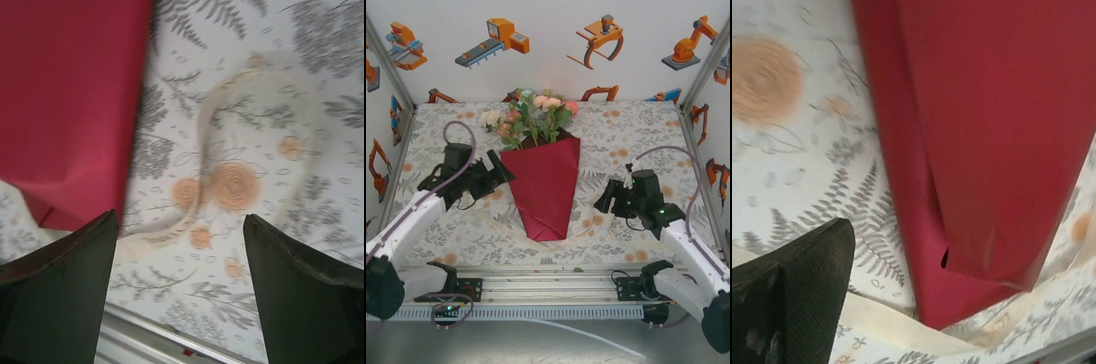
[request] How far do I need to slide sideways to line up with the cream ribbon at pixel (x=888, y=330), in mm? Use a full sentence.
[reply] The side-to-side move that centers the gripper on the cream ribbon at pixel (x=888, y=330) is 65 millimetres to the left.
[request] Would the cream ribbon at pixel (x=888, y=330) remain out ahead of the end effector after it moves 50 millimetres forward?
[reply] No.
